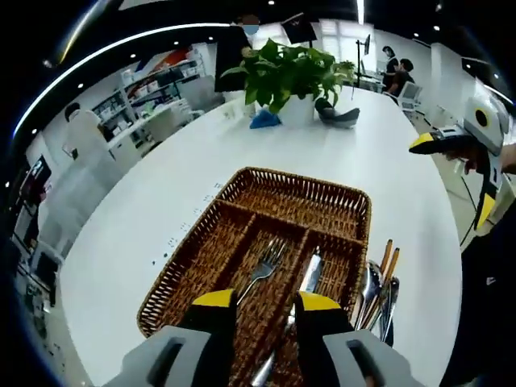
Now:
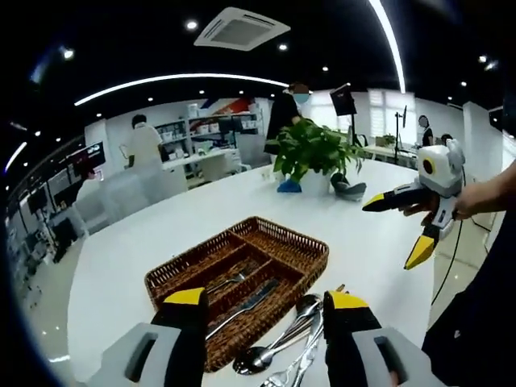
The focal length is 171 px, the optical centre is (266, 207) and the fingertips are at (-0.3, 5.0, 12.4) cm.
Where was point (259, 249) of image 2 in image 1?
[275, 218]
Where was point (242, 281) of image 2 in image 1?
[272, 275]
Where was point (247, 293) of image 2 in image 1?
[285, 292]
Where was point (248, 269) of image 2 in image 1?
[272, 253]
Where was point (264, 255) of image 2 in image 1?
[291, 228]
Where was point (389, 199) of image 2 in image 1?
[437, 141]
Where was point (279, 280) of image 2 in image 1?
[321, 257]
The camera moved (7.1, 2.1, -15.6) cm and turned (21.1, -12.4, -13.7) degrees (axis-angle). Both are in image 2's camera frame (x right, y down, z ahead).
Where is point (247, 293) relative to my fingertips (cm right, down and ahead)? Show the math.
In image 1: (285, 292)
Lens distortion: small
With the camera's turn undone = (285, 292) rotated by (-21.1, 12.4, 13.7) degrees = (298, 409)
Parallax in y = 409 - 293 = 116 px
Pixels from centre = 409 - 207 = 202 px
Depth = (focal length * move down - pixels from centre * move ahead) / parallax = (171 * 2.1 - 202 * (-15.6)) / 116 = (359.1 - (-3151.2)) / 116 = 3510.3 / 116 = 30.3 cm
Right of the camera: about -3.9 cm
Down from the camera: about 17.0 cm
From the fingertips = (right, down, depth) - fingertips = (-3.9, 17.0, 30.3) - (-0.3, 5.0, 12.4) = (-3.6, 12.0, 17.9) cm
Is that point where the fingertips would close? no
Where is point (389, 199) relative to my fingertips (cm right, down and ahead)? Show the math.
In image 1: (437, 141)
Lens distortion: too large to triangulate
Depth by eye: about 24.3 cm
Right of the camera: about 21.3 cm
Down from the camera: about -1.3 cm
From the fingertips = (right, down, depth) - fingertips = (21.3, -1.3, 24.3) - (-0.3, 5.0, 12.4) = (21.6, -6.3, 11.9) cm
Is that point where the fingertips would close? no
